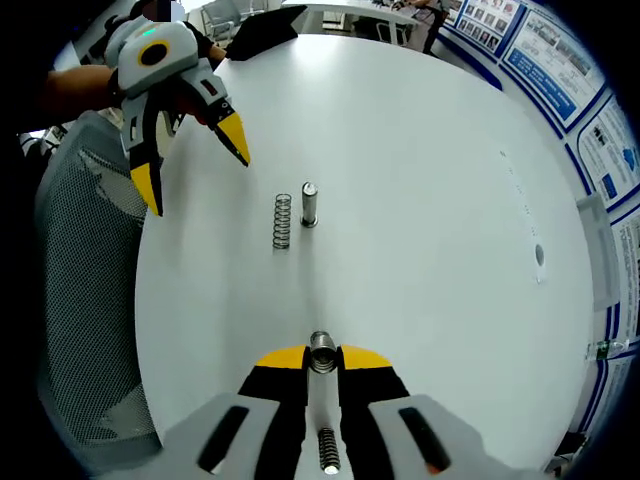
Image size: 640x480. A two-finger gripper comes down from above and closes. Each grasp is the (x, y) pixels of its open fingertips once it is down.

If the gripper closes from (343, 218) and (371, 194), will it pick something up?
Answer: No

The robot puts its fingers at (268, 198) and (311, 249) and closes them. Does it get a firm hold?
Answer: No

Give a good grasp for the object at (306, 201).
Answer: [[296, 227], [319, 191]]

